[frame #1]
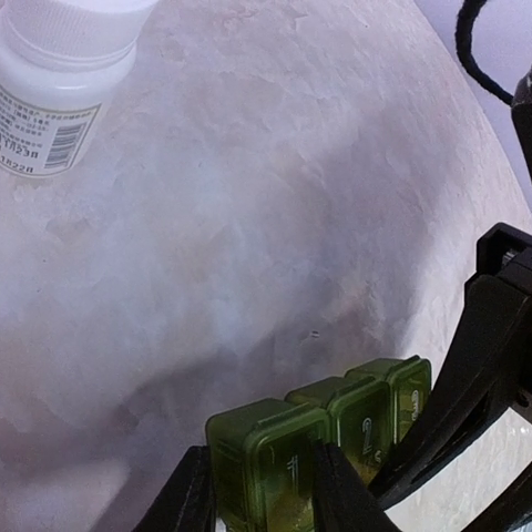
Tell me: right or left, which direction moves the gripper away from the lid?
right

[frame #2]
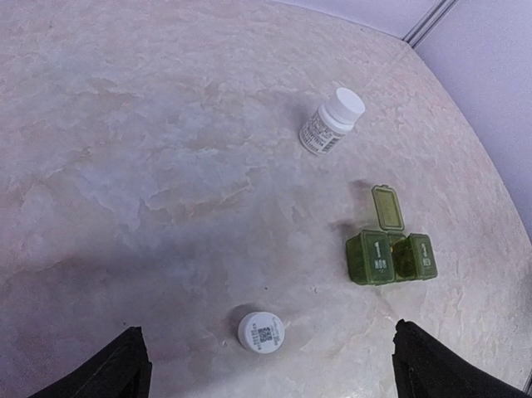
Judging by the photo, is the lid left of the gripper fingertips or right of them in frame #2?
right

